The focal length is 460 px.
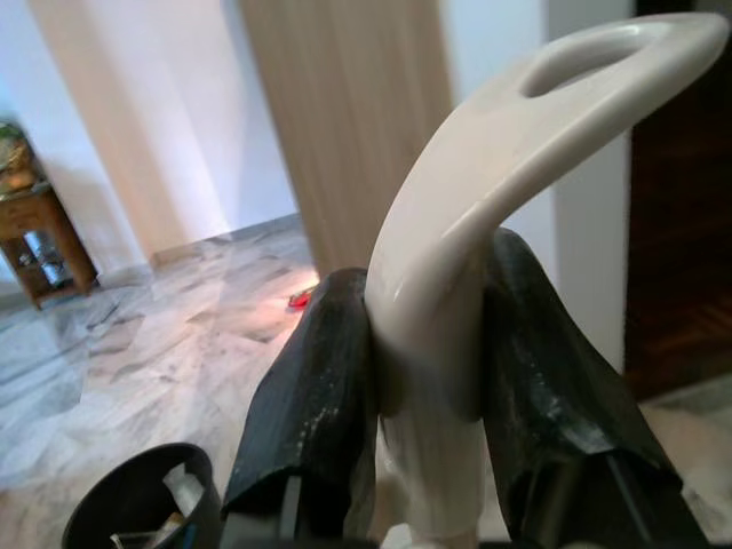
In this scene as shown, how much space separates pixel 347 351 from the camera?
0.212 ft

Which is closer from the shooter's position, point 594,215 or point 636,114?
point 636,114

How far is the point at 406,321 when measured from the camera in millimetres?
67

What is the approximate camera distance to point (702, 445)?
3.148ft

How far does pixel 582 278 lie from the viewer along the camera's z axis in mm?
935

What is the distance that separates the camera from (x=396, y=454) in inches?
3.58

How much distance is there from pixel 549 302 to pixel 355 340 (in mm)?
30

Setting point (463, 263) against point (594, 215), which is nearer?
point (463, 263)

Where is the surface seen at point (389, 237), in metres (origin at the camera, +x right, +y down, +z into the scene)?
(0.004, -0.005, 0.070)

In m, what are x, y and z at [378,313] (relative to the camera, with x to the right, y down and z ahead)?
(0.002, 0.006, 0.070)

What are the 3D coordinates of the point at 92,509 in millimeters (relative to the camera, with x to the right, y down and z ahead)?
(-559, 487, 956)

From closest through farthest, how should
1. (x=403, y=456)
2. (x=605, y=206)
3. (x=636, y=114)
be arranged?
(x=636, y=114) < (x=403, y=456) < (x=605, y=206)

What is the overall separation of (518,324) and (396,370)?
0.067 ft

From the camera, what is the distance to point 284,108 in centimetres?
111.1

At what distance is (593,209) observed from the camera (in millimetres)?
888

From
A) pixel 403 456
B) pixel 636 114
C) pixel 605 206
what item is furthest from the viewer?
pixel 605 206

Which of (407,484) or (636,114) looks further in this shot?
(407,484)

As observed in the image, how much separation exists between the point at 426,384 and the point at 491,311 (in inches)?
0.62

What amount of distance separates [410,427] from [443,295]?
1.23 inches

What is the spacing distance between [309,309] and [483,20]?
1.003 m

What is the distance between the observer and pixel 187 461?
1045 millimetres

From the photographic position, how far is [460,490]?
0.096 m
